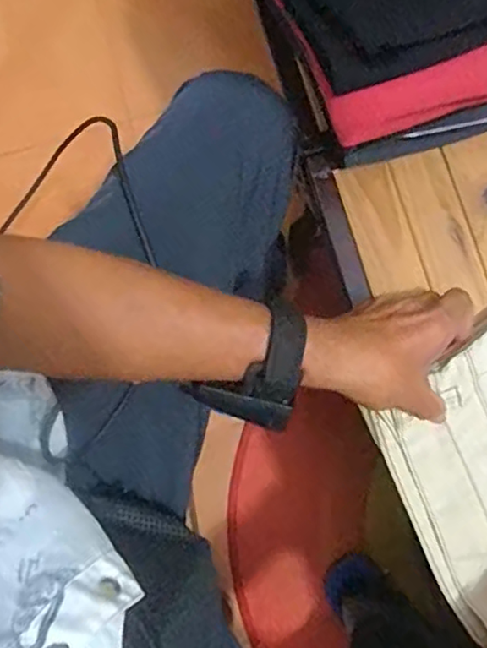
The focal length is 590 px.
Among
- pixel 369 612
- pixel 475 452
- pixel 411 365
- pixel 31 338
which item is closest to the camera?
pixel 31 338

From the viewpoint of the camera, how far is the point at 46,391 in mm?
425

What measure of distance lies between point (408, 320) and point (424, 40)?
20.7cm

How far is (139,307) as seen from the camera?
0.33 meters

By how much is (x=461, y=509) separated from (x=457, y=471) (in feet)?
0.09

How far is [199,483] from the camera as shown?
87.2cm

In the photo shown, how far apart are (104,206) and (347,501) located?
21.39 inches

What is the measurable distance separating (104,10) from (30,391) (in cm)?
73.2

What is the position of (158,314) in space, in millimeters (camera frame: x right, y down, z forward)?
(-48, -6, 340)

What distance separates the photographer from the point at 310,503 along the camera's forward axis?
2.699 ft

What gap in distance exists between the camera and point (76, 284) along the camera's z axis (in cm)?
31.8

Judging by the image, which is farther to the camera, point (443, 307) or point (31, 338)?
point (443, 307)

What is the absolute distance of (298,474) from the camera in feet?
2.70

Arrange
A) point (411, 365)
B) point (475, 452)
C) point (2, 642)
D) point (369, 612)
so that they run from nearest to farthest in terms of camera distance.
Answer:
point (2, 642) → point (411, 365) → point (475, 452) → point (369, 612)

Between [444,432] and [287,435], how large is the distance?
0.38m

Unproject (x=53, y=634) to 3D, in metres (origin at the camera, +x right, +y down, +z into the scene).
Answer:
(-0.087, 0.143, 0.290)

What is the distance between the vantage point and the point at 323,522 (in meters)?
0.82

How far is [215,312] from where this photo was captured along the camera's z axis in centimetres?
35.4

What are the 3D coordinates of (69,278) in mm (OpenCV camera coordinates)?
(-92, -25, 317)

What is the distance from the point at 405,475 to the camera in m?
0.46

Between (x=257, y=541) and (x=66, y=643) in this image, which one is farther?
(x=257, y=541)

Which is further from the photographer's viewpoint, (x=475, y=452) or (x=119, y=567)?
(x=475, y=452)

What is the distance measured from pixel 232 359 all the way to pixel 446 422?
0.20 m
